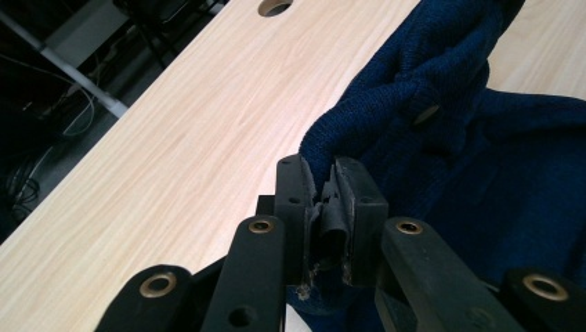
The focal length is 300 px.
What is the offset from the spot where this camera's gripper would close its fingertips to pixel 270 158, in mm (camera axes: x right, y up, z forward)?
(-30, 15, 158)

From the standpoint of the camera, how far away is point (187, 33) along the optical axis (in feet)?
5.580

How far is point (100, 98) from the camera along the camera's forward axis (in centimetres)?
147.7

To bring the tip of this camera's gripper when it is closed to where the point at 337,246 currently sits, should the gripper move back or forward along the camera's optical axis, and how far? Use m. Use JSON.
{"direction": "back", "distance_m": 0.029}

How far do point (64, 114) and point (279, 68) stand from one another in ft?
6.224

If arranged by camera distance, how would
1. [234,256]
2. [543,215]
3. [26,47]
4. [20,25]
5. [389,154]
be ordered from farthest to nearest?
[26,47] → [20,25] → [543,215] → [389,154] → [234,256]

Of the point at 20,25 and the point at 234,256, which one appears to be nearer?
the point at 234,256

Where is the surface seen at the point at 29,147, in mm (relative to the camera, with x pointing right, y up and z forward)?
(-1222, 88, 1380)

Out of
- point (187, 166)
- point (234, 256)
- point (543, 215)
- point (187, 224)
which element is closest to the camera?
point (234, 256)

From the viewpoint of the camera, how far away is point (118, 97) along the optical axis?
5.264 feet

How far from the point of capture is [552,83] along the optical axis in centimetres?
22.1

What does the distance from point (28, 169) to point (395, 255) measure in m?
2.028

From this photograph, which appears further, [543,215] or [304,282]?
[543,215]

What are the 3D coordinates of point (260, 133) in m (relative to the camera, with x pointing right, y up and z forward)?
(-0.031, 0.032, 0.290)

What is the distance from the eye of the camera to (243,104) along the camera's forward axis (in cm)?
31.6

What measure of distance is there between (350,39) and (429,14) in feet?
0.772

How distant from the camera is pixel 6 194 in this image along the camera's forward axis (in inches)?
57.31

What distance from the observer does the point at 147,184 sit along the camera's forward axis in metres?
0.306

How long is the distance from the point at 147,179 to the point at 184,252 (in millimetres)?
101

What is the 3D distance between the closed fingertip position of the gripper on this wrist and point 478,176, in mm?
138

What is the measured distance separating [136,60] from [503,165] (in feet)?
6.445

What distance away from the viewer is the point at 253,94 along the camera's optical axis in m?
0.319

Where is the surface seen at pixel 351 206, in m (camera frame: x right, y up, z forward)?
(0.015, -0.011, 0.079)

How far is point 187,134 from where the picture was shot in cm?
32.2

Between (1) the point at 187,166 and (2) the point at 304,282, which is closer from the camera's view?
(2) the point at 304,282

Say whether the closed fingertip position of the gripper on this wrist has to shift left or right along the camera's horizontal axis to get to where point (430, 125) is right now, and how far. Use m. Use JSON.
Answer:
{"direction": "right", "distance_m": 0.036}

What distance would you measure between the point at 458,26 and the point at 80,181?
393 mm
